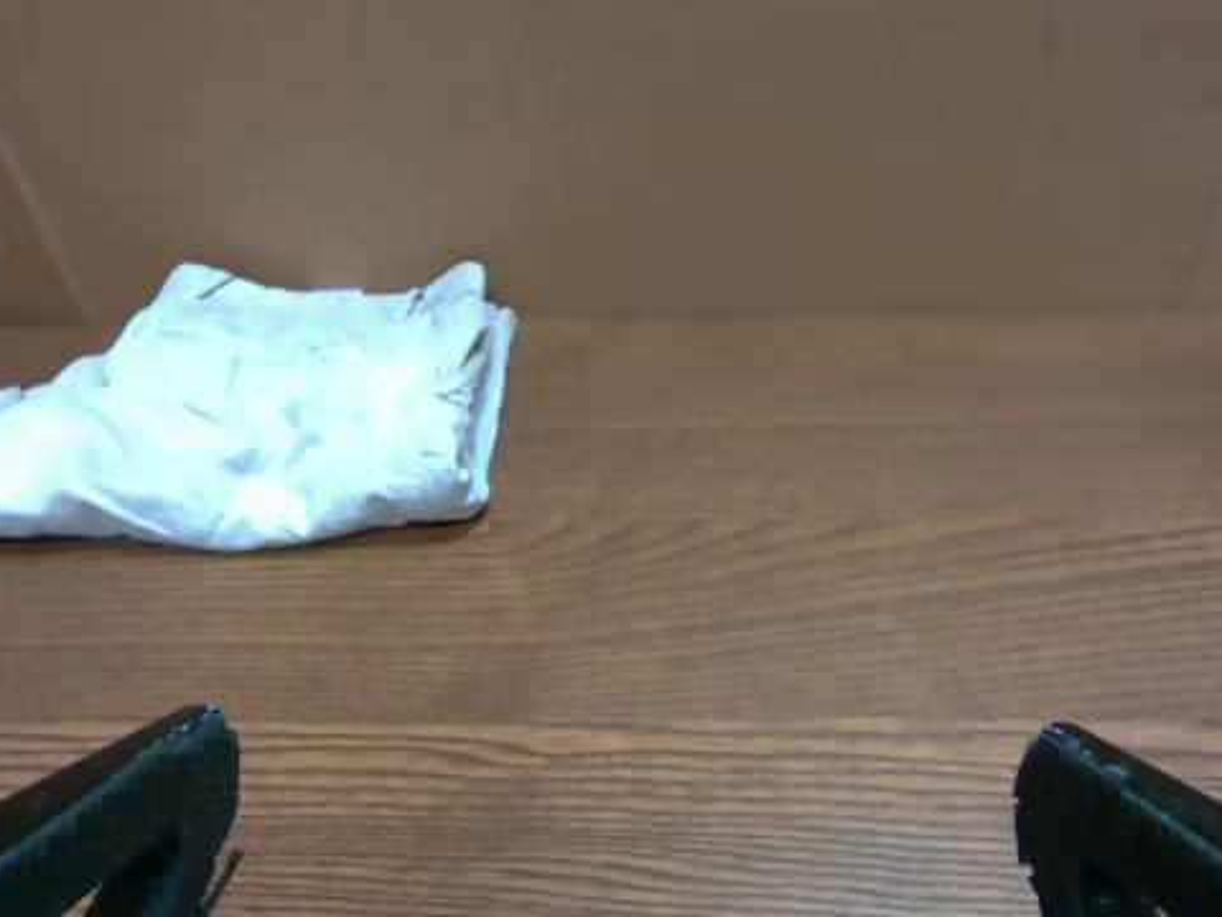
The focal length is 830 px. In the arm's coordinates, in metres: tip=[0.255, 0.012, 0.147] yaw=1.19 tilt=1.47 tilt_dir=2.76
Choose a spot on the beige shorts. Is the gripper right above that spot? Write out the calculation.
Beige shorts: pixel (225, 419)
Spot straight below the gripper: below the picture
Gap right in the picture ~ -0.209 m
Gap up in the picture ~ 0.302 m
Picture right, in the arm's axes = (cos(yaw), sin(yaw)) = (cos(1.19), sin(1.19)) = (0.372, 0.928)
Picture up, in the arm's axes = (-sin(yaw), cos(yaw)) = (-0.928, 0.372)
Move = gap right * picture right + gap up * picture up = -0.209 * (0.372, 0.928) + 0.302 * (-0.928, 0.372) = (-0.358, -0.082) m
Goal = tip + move = (0.255, 0.012) + (-0.358, -0.082) = (-0.103, -0.070) m
Length of the move = sqrt((-0.358)**2 + (-0.082)**2) = 0.367 m
Lined up (within 0.02 m)? 0.367 >= 0.02, so no
